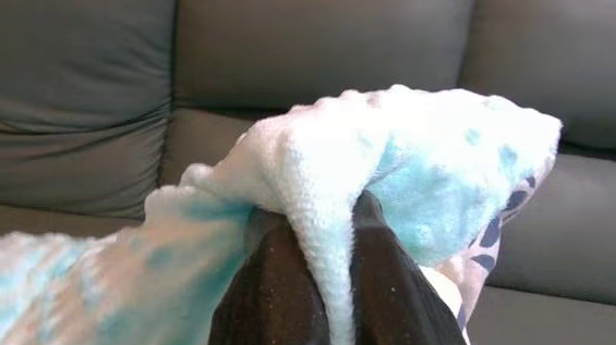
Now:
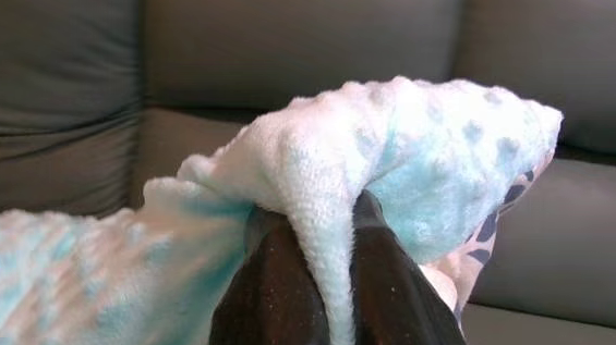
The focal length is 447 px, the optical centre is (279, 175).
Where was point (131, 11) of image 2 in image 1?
[167, 19]
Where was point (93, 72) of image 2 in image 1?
[129, 75]
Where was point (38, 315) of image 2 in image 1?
moved
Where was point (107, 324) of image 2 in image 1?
moved
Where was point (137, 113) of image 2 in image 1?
[169, 113]
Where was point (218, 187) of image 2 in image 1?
moved
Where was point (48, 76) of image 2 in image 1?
[87, 78]
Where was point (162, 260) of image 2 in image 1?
moved
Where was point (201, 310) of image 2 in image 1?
moved
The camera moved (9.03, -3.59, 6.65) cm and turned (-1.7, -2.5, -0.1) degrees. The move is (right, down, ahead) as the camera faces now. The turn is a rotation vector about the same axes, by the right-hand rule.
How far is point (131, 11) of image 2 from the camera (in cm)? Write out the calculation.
In image 1: (167, 19)
Lens distortion: small
Without the rotation = (167, 19) rotated by (1.7, 2.5, 0.1) degrees = (187, 5)
Parallax in x = 187 - 131 = 56 px
Pixels from centre = 187 - 279 = -92 px
Depth = (focal length · move right - pixels from centre · move ahead) / parallax = (447 · 9.03 - (-92) · 6.65) / 56 = (4036.41 - (-611.8)) / 56 = 4648.21 / 56 = 83.0 cm
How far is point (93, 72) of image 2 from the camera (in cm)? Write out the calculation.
In image 1: (129, 75)
Lens distortion: small
Without the rotation = (129, 75) rotated by (1.7, 2.5, 0.1) degrees = (150, 62)
Parallax in x = 150 - 93 = 57 px
Pixels from centre = 150 - 279 = -129 px
Depth = (focal length · move right - pixels from centre · move ahead) / parallax = (447 · 9.03 - (-129) · 6.65) / 57 = (4036.41 - (-857.85)) / 57 = 4894.26 / 57 = 85.9 cm
